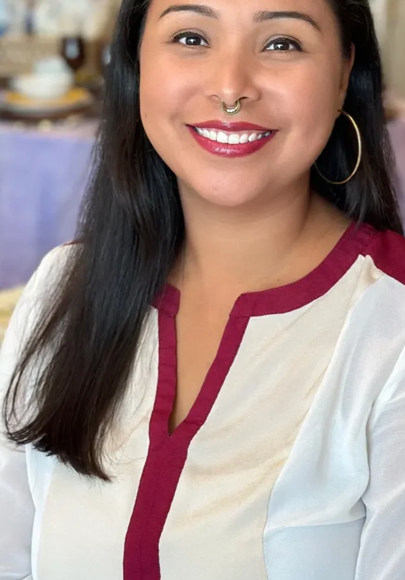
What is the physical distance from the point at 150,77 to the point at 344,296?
0.29 metres

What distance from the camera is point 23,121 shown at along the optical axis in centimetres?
330

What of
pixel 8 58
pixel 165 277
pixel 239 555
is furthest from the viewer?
pixel 8 58

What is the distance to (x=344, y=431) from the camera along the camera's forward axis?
3.48 feet

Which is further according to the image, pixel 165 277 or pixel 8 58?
pixel 8 58

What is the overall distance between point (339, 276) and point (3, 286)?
2.29 m

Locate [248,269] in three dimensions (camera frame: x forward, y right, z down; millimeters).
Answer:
(1187, 48, -22)

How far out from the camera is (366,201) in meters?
1.21

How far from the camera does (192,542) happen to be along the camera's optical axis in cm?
106

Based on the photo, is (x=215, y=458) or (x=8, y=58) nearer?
(x=215, y=458)

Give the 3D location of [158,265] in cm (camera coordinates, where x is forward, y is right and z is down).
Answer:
(125, -5, -3)

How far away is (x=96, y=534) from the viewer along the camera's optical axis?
43.8 inches

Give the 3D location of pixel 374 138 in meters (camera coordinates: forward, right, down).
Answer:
(1.23, 0.19, -0.16)

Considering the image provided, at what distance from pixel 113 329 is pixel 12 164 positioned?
6.80 ft

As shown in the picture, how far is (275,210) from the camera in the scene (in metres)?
1.17

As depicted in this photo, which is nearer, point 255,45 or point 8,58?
point 255,45

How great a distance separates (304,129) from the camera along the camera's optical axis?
3.56 feet

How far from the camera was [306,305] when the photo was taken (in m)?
1.12

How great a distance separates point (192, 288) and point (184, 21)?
295 millimetres

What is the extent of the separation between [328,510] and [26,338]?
1.33 ft

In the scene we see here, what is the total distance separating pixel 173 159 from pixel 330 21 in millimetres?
207

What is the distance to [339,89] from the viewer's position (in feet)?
3.79

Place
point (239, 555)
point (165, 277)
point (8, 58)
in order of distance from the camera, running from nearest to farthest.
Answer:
point (239, 555) → point (165, 277) → point (8, 58)
